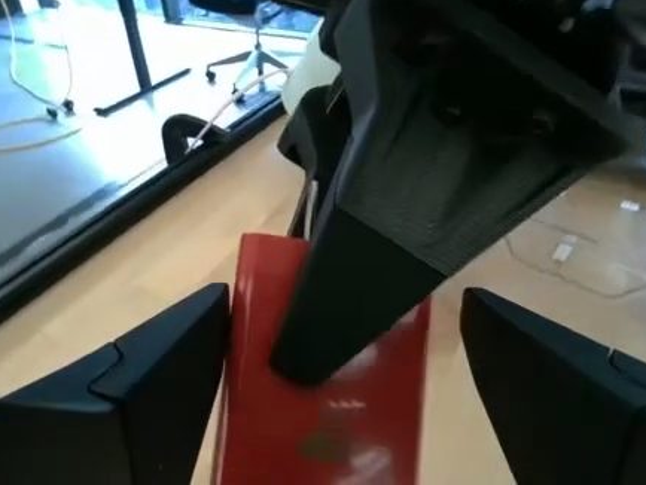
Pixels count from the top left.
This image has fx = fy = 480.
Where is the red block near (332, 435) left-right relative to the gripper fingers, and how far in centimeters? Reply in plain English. Roughly 0.3cm to the left.
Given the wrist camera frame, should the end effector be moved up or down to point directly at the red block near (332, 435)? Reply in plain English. I'd say down.
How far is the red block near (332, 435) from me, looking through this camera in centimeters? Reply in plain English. That's 10.0cm.
